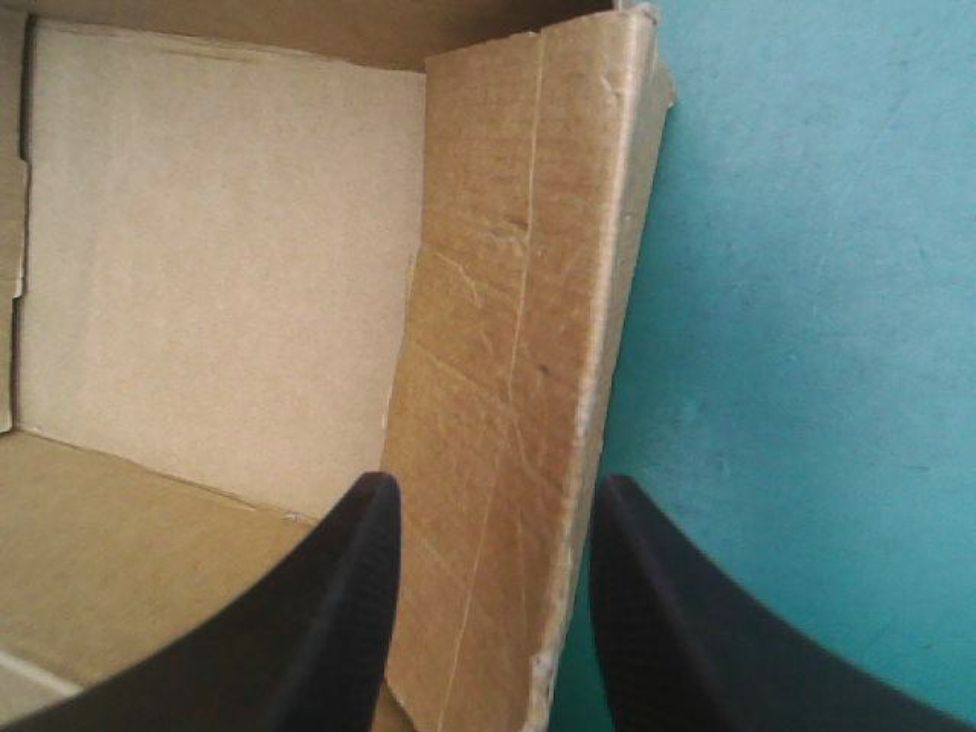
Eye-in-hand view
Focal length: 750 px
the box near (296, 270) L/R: Left
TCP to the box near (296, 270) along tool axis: 7 in
